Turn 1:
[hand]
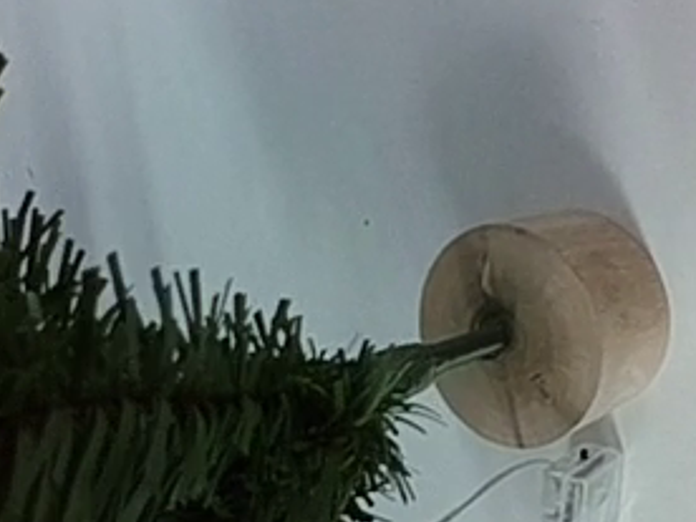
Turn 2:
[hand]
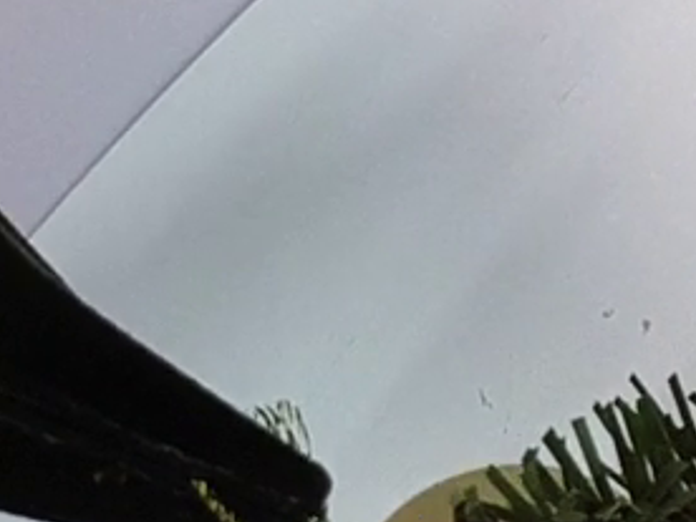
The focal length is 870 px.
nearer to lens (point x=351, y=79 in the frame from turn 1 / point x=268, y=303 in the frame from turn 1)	point x=351, y=79 in the frame from turn 1
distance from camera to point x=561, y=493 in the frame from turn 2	3.4in
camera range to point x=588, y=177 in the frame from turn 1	11.7in
